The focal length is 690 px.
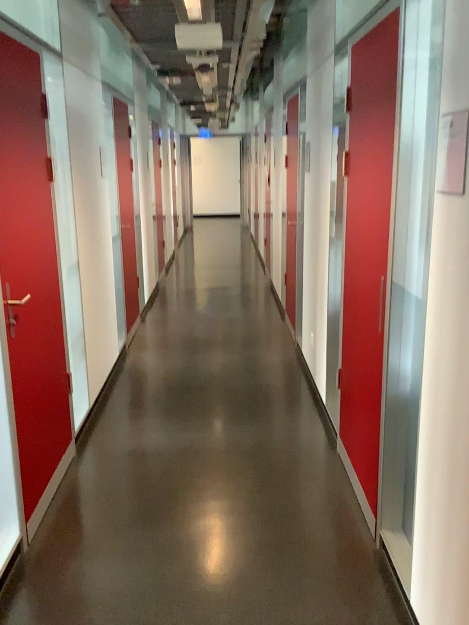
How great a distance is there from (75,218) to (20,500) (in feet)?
5.92

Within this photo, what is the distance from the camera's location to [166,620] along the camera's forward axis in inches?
95.2

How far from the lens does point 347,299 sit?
3237 mm

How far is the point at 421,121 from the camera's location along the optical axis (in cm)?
249

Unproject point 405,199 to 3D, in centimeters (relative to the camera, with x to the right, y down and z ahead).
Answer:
(65, -43, 267)

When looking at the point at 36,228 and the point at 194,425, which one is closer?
the point at 36,228

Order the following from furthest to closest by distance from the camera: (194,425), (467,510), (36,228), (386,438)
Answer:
(194,425)
(36,228)
(386,438)
(467,510)

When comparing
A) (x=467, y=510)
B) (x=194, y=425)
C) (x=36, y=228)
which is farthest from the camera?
(x=194, y=425)

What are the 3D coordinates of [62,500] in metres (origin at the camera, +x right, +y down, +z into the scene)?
(-0.85, 0.93, 3.34)

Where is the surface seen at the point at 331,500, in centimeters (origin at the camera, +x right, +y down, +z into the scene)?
(46, 90, 327)

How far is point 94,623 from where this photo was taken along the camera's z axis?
94.3 inches

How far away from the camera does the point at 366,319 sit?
10.0ft

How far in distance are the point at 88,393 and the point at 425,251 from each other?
262 centimetres

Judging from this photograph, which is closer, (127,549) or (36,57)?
(127,549)

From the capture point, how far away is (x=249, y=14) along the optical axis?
4204 millimetres

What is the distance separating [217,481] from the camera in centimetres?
350

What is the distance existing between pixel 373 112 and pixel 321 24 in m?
1.49

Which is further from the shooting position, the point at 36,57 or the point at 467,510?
the point at 36,57

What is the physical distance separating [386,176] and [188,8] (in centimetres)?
104

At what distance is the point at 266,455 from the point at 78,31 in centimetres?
277

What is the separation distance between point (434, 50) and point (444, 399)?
1140mm

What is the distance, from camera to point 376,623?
2.39 m

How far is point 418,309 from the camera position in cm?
248
